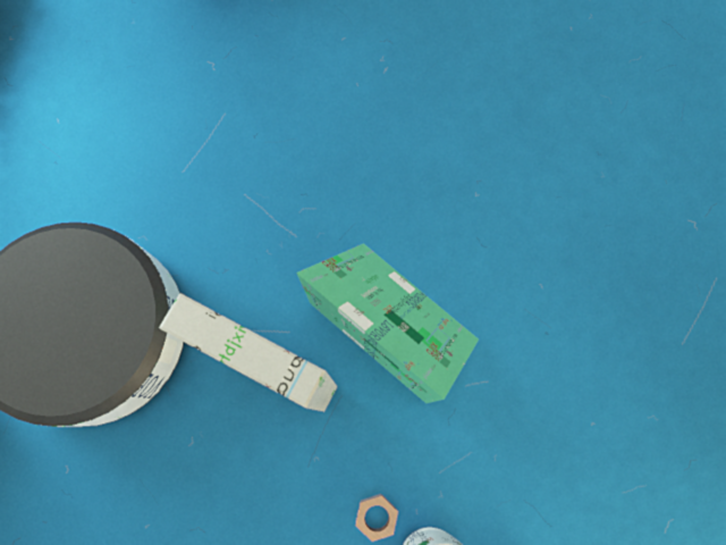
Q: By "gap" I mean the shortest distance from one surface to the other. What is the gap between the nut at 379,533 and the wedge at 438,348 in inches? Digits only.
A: 1.7
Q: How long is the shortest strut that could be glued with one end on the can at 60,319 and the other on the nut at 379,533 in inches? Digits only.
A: 3.9
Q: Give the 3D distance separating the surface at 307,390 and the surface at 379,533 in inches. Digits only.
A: 4.3
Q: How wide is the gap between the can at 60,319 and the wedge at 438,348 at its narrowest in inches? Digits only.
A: 2.2
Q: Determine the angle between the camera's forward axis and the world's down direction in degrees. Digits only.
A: 13
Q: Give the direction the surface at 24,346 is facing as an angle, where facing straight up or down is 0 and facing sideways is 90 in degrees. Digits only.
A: 0
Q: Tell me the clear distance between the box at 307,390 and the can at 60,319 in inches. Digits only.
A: 0.7
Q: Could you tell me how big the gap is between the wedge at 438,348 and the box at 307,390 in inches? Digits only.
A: 0.8
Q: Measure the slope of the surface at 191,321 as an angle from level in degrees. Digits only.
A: 0
